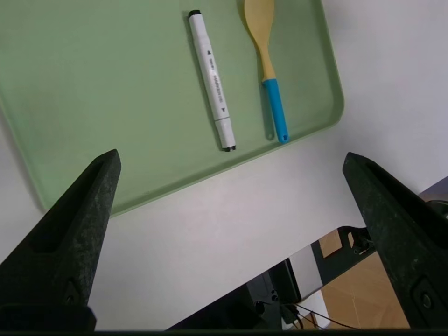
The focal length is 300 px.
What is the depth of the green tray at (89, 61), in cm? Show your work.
Actual span ≈ 26.8 cm
Edge pixels: (5, 116), (251, 41)
Apparent span = √((251 − 5)² + (116 − 41)²) = 257 px
Depth = focal length × actual span / apparent span = 300 × 26.8 / 257 = 31.3 cm
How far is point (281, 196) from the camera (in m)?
0.381
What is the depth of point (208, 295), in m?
0.345
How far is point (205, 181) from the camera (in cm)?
33.9
